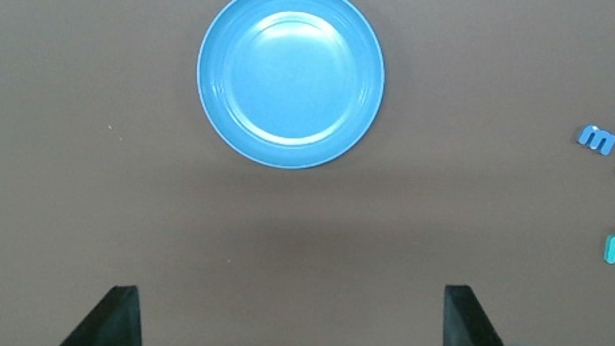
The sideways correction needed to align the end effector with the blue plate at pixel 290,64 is 1.1 inches left.
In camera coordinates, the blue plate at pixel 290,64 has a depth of 22.1 inches.
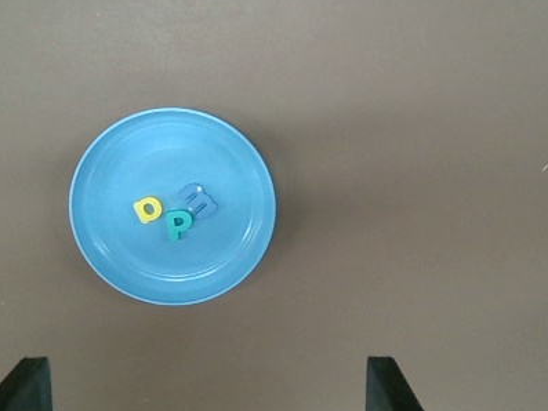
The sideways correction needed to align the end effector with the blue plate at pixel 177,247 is 2.3 inches left.
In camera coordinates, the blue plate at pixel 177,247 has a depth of 21.3 inches.
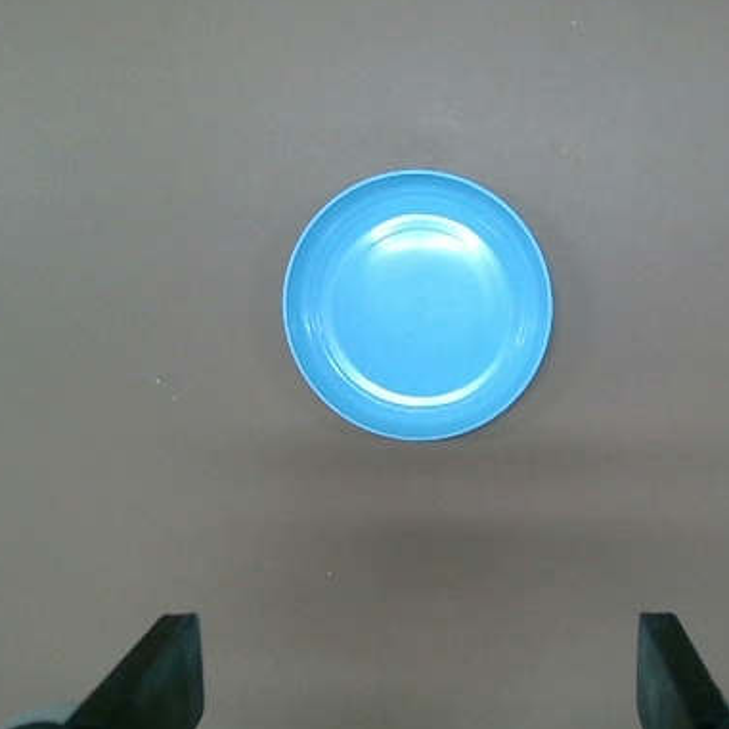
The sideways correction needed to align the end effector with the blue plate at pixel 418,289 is 1.1 inches left.
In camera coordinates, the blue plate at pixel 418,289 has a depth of 22.0 inches.
